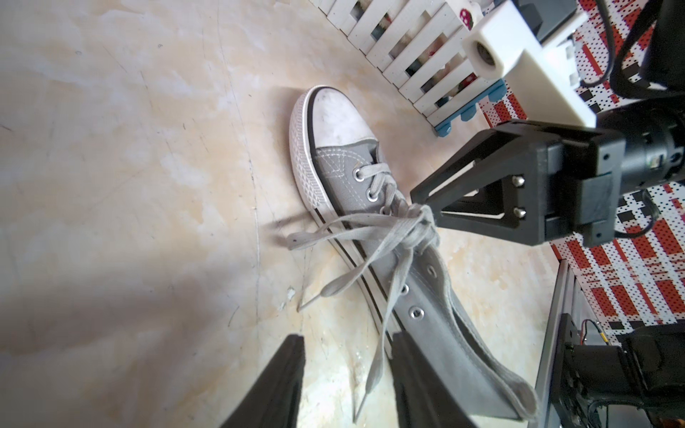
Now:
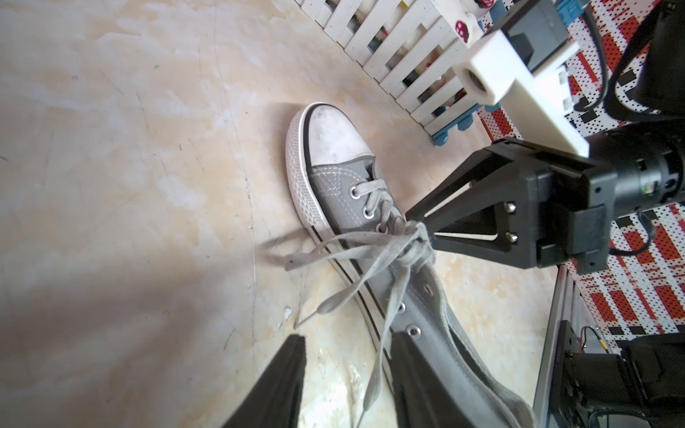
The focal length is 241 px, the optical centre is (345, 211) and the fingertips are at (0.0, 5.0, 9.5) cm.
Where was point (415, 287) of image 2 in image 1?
[419, 269]
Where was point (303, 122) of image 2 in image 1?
[307, 104]
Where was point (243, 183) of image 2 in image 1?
[247, 164]
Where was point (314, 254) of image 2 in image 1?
[317, 234]
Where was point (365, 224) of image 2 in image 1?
[369, 207]
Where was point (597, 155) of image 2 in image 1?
[605, 126]
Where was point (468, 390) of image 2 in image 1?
[471, 371]
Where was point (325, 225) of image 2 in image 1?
[329, 207]
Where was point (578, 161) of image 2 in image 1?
[585, 131]
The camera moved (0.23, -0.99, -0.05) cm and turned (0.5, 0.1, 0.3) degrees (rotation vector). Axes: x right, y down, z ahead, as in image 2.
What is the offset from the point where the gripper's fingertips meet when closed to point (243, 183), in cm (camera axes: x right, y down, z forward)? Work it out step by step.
In image 1: (247, 164)
Lens distortion: small, but non-square pixels can throw off triangulation
Depth by eye ≈ 16.5 cm
Right of the camera = (x - centre x) * depth / focal length = (243 - 345) * 16.5 / 241 = -7.0 cm
Down from the camera = (y - centre y) * depth / focal length = (183 - 211) * 16.5 / 241 = -1.9 cm
From the fingertips = (right, down, depth) - fingertips = (-7.0, -1.9, 16.5) - (0.0, 5.0, 9.5) = (-7.0, -6.9, 7.0) cm
Between the fingers? no
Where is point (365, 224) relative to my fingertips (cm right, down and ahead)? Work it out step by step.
In image 1: (369, 207)
Lens distortion: small, but non-square pixels can throw off triangulation
Depth by eye ≈ 17.0 cm
Right of the camera = (x - centre x) * depth / focal length = (365 - 345) * 17.0 / 241 = 1.4 cm
Down from the camera = (y - centre y) * depth / focal length = (224 - 211) * 17.0 / 241 = 0.9 cm
From the fingertips = (right, down, depth) - fingertips = (1.4, 0.9, 17.0) - (0.0, 5.0, 9.5) = (1.4, -4.1, 7.5) cm
Between the fingers? no
